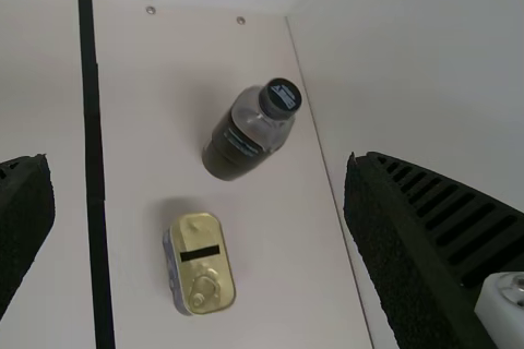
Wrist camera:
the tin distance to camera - 44 centimeters
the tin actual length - 10 centimeters
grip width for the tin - 6 centimeters
